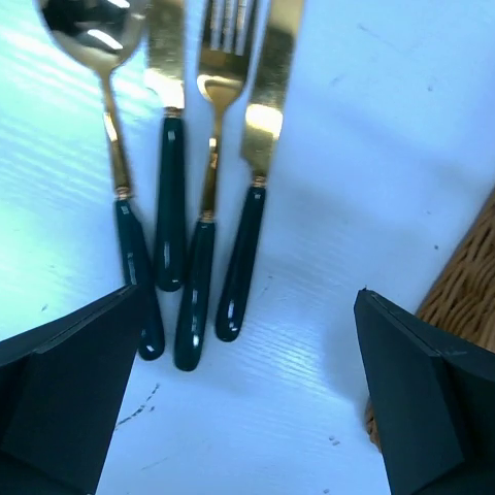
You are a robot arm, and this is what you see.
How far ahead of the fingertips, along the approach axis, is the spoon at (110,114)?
7.6 centimeters
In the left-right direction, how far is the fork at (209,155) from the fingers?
left 1.9 centimeters
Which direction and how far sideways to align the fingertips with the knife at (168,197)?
left 3.8 centimeters
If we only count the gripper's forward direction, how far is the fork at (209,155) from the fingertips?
7.3 centimeters
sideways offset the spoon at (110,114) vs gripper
left 6.2 centimeters
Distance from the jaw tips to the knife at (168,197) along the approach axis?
5.4 centimeters
